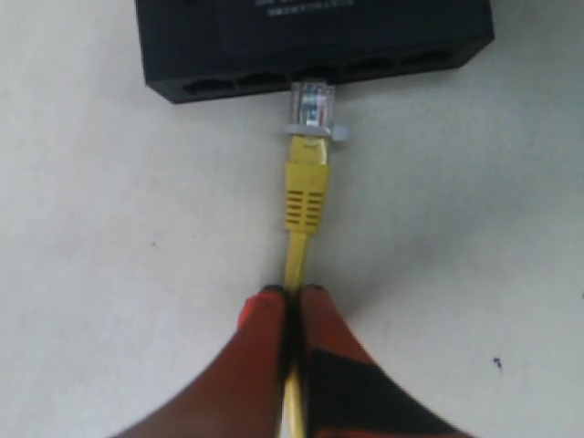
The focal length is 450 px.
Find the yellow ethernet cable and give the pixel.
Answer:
(306, 197)

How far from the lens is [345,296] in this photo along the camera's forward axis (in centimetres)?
12.2

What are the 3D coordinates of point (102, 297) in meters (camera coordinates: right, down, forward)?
(-0.051, 0.027, 0.124)

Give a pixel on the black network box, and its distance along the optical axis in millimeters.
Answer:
[309,42], 100 millimeters

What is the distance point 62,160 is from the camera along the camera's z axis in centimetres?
12.4

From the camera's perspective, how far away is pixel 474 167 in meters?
0.121

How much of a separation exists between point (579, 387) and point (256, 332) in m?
0.093

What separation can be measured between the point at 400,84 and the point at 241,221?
0.186 feet

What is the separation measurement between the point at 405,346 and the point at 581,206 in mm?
60

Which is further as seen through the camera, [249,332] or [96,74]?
[96,74]

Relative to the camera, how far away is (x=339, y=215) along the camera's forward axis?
0.122m

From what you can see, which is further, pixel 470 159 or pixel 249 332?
pixel 470 159

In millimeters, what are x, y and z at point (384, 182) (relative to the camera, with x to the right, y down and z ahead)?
(25, -5, 122)

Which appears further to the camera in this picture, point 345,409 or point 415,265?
point 415,265

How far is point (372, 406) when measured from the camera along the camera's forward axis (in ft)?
0.220

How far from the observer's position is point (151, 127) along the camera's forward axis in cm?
12.3

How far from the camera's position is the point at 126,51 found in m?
0.123

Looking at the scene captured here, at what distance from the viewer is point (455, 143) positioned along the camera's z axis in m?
0.121

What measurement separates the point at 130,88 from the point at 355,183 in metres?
0.066
